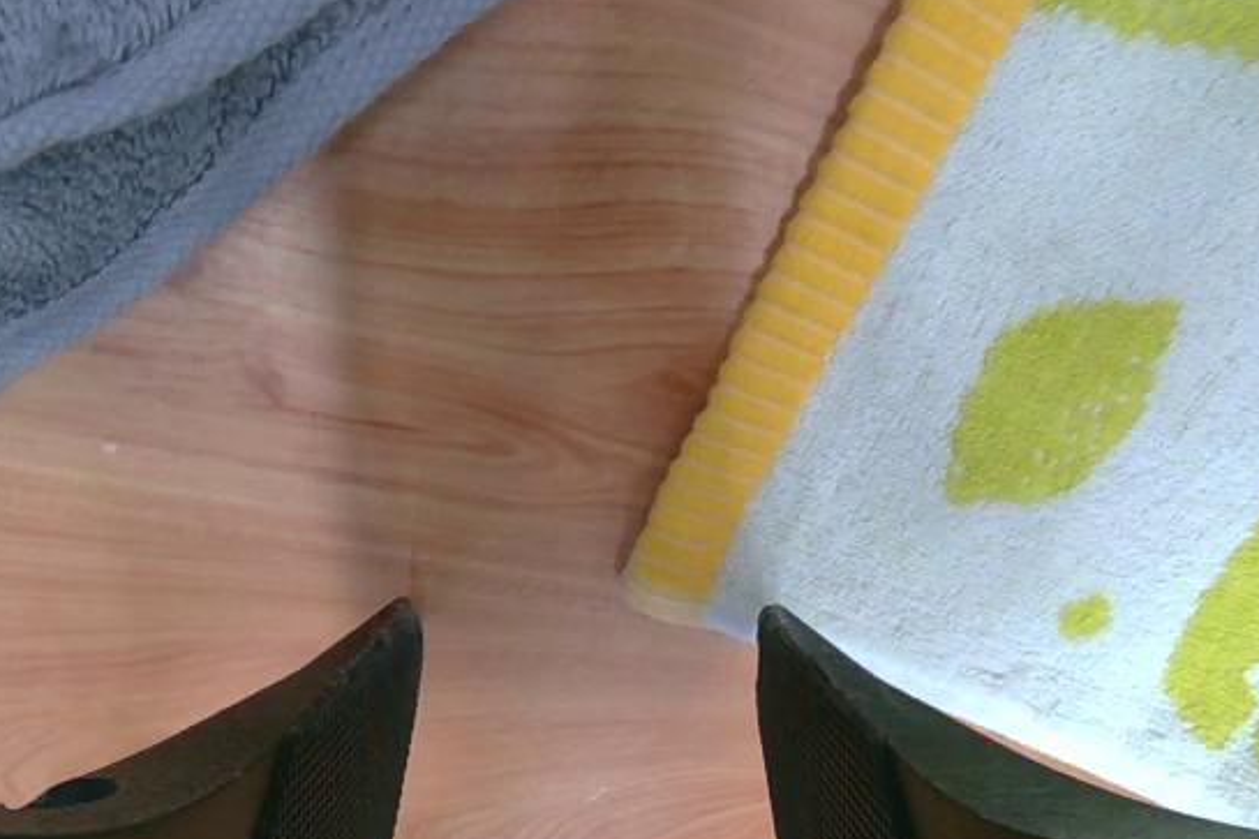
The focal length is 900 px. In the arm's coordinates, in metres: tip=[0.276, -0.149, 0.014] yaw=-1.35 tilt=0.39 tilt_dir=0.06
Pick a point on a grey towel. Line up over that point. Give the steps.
Grey towel: pixel (10, 266)
Spot straight below the gripper: (584, 613)
Error right in the picture ≈ -0.070 m
Error up in the picture ≈ 0.063 m
Picture right, in the arm's axes = (cos(yaw), sin(yaw)) = (cos(-1.35), sin(-1.35)) = (0.219, -0.976)
Picture up, in the arm's axes = (-sin(yaw), cos(yaw)) = (0.976, 0.219)
Move = error right · picture right + error up · picture up = -0.070 · (0.219, -0.976) + 0.063 · (0.976, 0.219) = (0.046, 0.082) m
Goal = tip + move = (0.276, -0.149) + (0.046, 0.082) = (0.322, -0.067) m
Distance to move = √(0.046² + 0.082²) = 0.094 m
Lined up before the move (within 0.02 m)? 0.094 ≥ 0.02, so no
